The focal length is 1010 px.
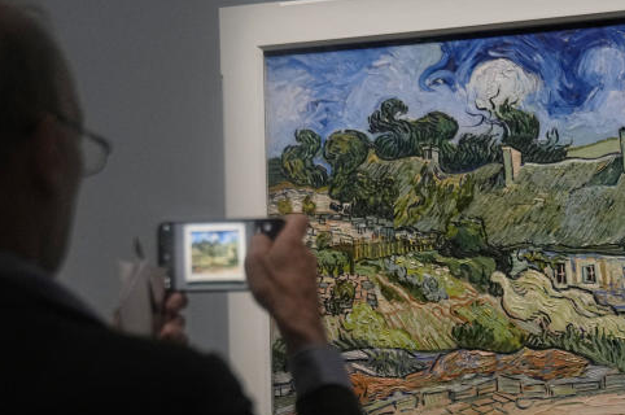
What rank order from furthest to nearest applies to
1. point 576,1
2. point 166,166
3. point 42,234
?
1. point 166,166
2. point 576,1
3. point 42,234

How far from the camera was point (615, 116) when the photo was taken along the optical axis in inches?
59.9

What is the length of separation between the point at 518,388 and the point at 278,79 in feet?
2.11

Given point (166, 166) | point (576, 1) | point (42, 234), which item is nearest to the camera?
point (42, 234)

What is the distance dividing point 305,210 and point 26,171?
2.99 feet

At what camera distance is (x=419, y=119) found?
1627 mm

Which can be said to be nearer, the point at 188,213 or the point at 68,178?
the point at 68,178

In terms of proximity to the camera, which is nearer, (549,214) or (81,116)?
(81,116)

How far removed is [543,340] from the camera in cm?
155

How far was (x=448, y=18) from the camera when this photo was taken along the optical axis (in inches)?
63.4

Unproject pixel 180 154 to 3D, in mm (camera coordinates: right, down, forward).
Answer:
(-231, -92, 1809)

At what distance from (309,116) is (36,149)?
3.01ft

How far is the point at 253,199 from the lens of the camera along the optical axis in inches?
67.4

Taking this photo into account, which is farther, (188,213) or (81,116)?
(188,213)

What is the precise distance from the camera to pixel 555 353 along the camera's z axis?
1542 millimetres

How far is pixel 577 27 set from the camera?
1.55 meters

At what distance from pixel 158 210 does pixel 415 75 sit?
53 cm

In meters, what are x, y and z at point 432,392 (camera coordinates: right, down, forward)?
(0.19, 0.30, 1.61)

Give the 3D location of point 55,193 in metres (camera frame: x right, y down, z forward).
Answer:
(-0.21, -0.01, 0.83)

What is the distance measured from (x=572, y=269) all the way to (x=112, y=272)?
2.70 ft

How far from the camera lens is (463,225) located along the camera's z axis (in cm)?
159

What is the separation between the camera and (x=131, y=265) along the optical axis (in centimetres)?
113

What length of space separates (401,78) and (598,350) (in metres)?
0.53
